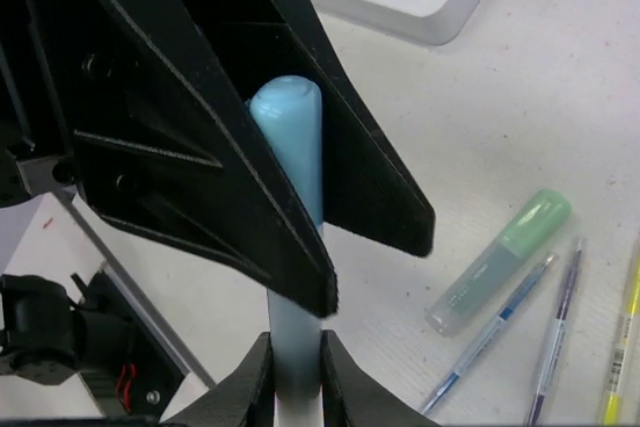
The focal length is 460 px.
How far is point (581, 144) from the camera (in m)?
0.298
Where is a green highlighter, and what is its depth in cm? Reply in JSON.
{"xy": [500, 262], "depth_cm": 30.0}
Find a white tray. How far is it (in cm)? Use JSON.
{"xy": [416, 17], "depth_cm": 35.0}
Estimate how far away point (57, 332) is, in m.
0.402
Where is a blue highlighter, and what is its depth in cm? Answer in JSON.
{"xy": [292, 122], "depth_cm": 9.2}
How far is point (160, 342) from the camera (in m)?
0.478
